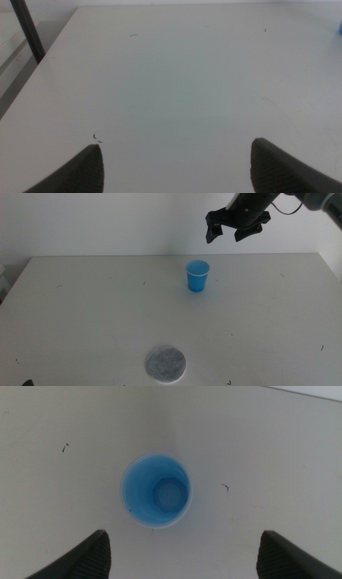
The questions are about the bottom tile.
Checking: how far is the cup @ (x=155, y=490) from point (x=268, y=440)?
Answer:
158 mm.
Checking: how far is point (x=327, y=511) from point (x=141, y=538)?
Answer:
226 mm.
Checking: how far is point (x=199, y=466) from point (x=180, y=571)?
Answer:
137 mm.
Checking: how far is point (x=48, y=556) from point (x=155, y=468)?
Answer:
183 mm.
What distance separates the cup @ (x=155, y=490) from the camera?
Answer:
312 mm.
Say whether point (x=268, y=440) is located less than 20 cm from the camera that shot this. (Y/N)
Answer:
N.
